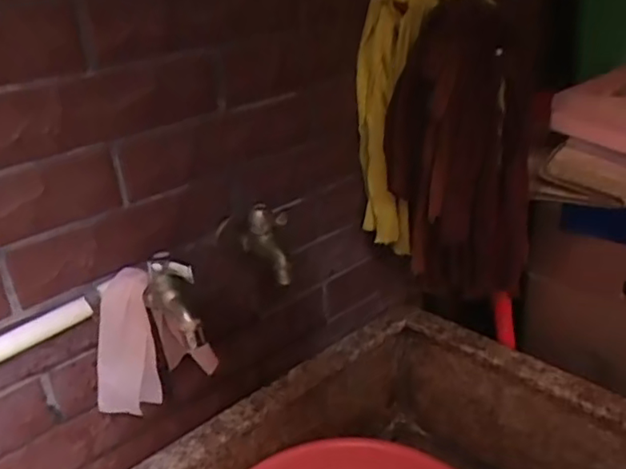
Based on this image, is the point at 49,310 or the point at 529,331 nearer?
the point at 49,310

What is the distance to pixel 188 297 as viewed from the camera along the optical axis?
26.17 inches

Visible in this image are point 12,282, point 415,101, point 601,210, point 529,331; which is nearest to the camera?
point 12,282

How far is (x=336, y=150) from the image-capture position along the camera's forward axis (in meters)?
0.731

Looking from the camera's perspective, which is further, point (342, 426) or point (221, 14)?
point (342, 426)

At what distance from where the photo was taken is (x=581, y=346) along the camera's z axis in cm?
82.4

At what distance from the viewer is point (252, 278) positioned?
703mm

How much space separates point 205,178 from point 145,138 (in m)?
0.094

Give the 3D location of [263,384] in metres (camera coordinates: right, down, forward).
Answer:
(-0.064, 0.196, 0.794)

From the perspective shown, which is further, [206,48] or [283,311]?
[283,311]

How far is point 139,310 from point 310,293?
294mm

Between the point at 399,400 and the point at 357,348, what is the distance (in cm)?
22.9

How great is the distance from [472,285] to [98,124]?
1.578ft

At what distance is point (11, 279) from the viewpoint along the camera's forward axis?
0.534m

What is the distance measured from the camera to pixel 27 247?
53.2cm

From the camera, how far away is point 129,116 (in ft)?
1.889

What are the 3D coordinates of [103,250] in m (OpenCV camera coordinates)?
(-0.198, 0.015, 0.576)

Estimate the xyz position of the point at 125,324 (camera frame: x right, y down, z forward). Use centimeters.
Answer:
(-17.3, 8.3, 56.0)

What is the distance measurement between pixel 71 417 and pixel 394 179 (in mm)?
437

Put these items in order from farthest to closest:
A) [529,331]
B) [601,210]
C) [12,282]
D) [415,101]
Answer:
[529,331], [601,210], [415,101], [12,282]

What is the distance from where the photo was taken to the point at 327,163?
2.422 feet

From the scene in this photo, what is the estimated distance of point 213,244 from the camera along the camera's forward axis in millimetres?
668

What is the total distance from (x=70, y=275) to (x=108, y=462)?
0.774 ft
